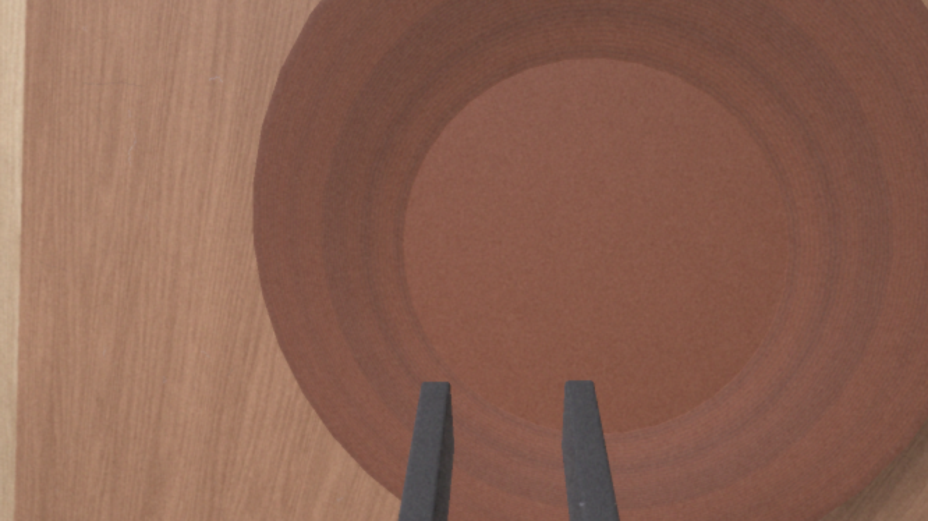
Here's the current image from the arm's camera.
**Would the gripper still be short of the plate at (626, 237) after advancing 0.18 m in the direction it points?**
No

**how far till the fingertips are even with the spot at pixel (41, 424)**
0.156 m

**If the jaws kept going straight ahead, would they pass within 0.022 m of the plate at (626, 237)?**
No

**Test item: indicate whether the spot at pixel (41, 424) is located left or right of the gripper.**
Left

